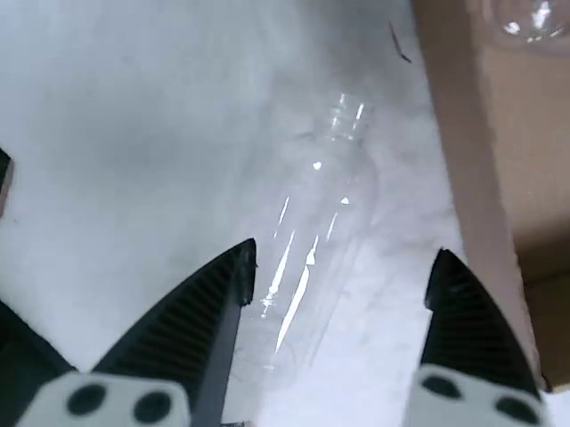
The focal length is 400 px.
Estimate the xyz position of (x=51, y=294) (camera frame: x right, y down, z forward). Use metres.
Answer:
(-0.114, 0.038, 0.190)

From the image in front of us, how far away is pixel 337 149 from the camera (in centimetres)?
16.2

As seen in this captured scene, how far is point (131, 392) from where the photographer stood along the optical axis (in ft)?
0.242

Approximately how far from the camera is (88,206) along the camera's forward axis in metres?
0.175

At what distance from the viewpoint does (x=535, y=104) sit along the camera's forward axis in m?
0.153

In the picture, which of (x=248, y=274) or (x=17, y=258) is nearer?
(x=248, y=274)

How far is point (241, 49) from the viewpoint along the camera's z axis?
153mm

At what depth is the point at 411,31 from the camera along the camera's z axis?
14.8 cm

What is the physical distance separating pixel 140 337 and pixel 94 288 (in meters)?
0.113

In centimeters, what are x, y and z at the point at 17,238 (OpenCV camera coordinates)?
(-12.4, 1.1, 18.1)

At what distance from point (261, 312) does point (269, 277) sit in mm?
20

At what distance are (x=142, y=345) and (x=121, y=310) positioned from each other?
4.53 inches

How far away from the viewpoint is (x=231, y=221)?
17.5 cm

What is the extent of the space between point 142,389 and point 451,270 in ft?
0.279

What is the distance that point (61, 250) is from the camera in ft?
0.598

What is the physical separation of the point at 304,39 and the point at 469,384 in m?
0.127

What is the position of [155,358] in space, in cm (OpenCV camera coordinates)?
(-3.0, 3.1, 8.6)

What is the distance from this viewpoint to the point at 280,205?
0.171 m

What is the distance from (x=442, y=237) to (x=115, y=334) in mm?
160

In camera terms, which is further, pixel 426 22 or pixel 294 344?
pixel 294 344
